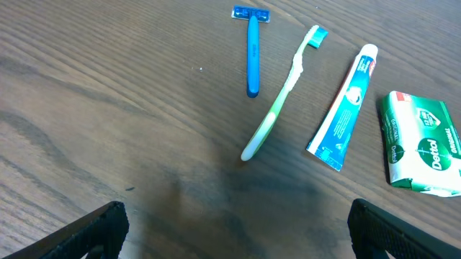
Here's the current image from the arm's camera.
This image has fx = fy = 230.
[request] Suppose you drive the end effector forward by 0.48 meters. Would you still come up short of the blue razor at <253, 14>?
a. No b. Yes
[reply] a.
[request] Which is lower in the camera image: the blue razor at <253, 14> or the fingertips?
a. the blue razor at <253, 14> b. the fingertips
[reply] b.
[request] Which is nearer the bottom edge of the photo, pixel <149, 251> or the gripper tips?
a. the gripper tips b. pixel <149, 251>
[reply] b.
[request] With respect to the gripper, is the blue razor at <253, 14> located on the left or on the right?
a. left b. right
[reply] b.
